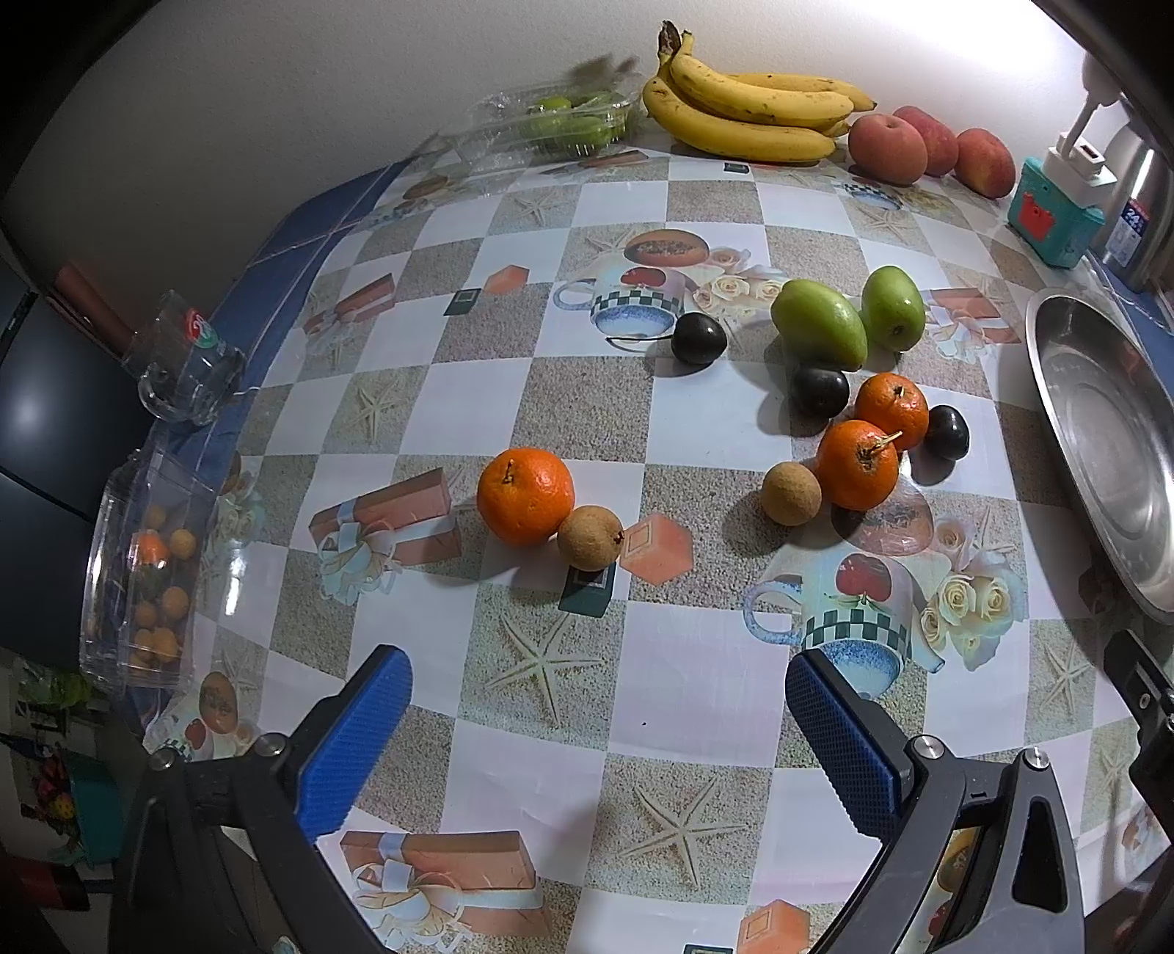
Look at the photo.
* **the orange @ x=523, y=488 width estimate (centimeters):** 3.9
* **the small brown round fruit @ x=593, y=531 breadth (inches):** 0.9
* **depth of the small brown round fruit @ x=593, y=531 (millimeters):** 166
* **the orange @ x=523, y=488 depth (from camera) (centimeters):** 16.8
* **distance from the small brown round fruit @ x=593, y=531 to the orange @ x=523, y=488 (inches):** 1.2
